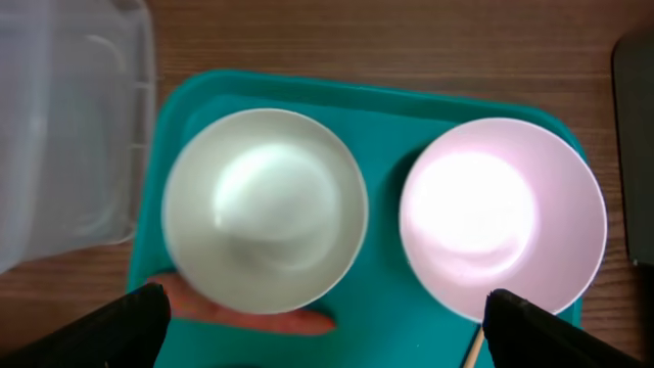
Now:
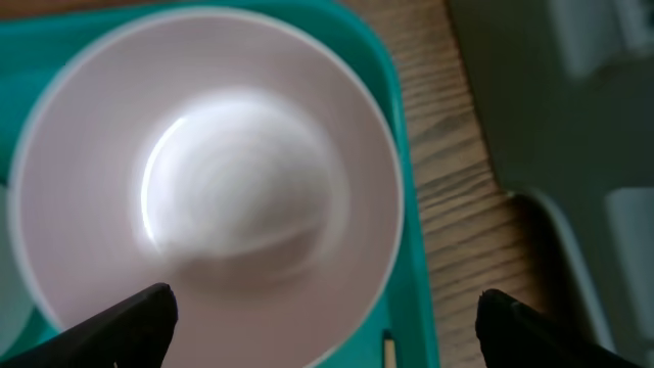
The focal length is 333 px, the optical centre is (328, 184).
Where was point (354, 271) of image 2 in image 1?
[553, 279]
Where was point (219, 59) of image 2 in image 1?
[505, 141]
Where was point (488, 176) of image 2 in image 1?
[623, 247]
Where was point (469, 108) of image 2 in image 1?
[619, 202]
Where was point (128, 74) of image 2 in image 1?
[463, 138]
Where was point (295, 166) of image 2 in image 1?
[507, 208]
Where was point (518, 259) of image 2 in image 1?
[633, 307]
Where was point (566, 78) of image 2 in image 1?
out of view
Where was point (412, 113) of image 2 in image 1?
hidden
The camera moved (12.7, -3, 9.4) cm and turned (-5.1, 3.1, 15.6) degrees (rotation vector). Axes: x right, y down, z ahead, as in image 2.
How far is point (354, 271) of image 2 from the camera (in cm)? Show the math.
Same point in image 1: (553, 279)
Lens distortion: small
Without the rotation = (553, 279) rotated by (5.1, -3.1, -15.6) degrees = (537, 187)
Shift in x = 537 − 354 = 183 px
Pixels from centre = 537 − 328 = 209 px
Depth = (focal length × move right − pixels from centre × move ahead) ÷ shift = (333 × 12.7 − 209 × 9.4) ÷ 183 = (4229.1 − 1964.6) ÷ 183 = 2264.5 ÷ 183 = 12.4 cm
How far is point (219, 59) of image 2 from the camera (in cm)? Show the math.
Same point in image 1: (505, 141)
Lens distortion: small
Without the rotation = (505, 141) rotated by (5.1, -3.1, -15.6) degrees = (464, 69)
Shift in x = 464 − 219 = 245 px
Pixels from centre = 464 − 328 = 136 px
Depth = (focal length × move right − pixels from centre × move ahead) ÷ shift = (333 × 12.7 − 136 × 9.4) ÷ 245 = (4229.1 − 1278.4) ÷ 245 = 2950.7 ÷ 245 = 12.0 cm
